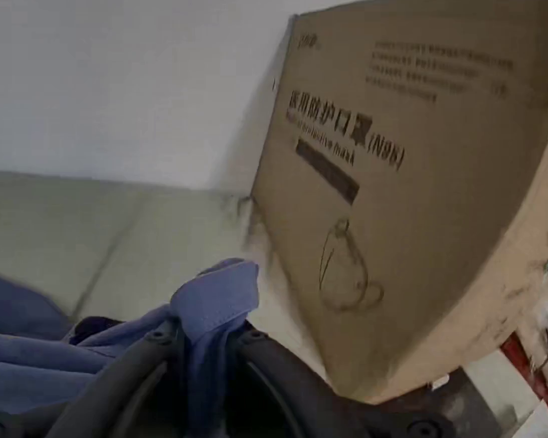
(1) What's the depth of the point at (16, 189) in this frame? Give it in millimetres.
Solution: Roughly 455 mm.
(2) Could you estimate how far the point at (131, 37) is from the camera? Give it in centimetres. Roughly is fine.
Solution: Approximately 49 cm.
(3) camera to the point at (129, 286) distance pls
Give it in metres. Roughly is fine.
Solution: Approximately 0.38 m.
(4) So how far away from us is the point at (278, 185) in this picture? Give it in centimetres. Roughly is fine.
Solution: Close to 63 cm.
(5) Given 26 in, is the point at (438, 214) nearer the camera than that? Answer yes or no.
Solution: Yes.
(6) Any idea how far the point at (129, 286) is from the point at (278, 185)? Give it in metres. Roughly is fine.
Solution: The distance is about 0.38 m.
